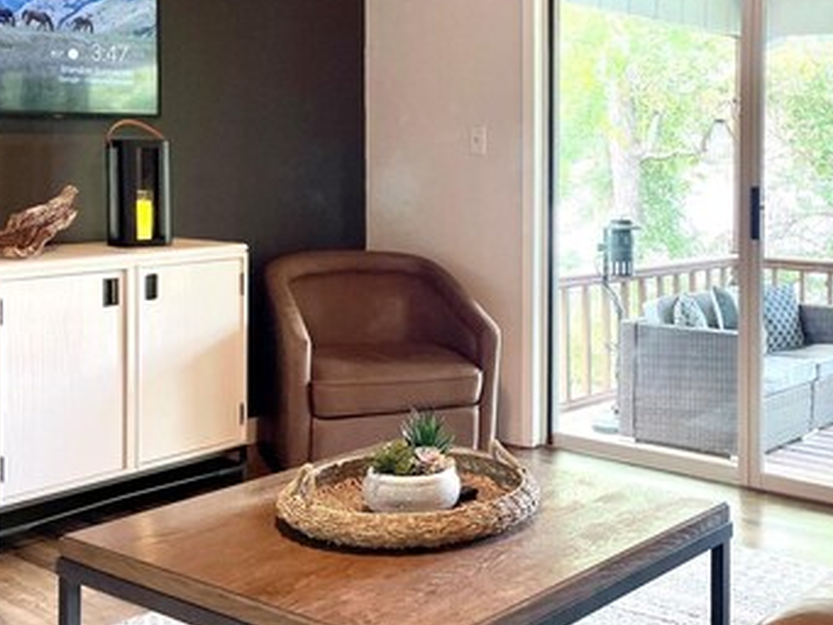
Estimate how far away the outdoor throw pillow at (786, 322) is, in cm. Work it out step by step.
Edge pixels: (778, 283), (786, 351)
Real size ≈ 24.4 cm
Size in the image = √((786 - 778)² + (351 - 283)²) = 68 px
Focal length ≈ 1140 px
Distance from the camera = focal length × real size / size in the image = 1140 × 24.4 / 68 = 409.1 cm
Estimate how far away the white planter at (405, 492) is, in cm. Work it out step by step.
Edge pixels: (360, 493), (461, 487)
Real size ≈ 20.0 cm
Size in the image = √((461 - 360)² + (493 - 487)²) = 101 px
Distance from the camera = focal length × real size / size in the image = 1140 × 20.0 / 101 = 225.7 cm
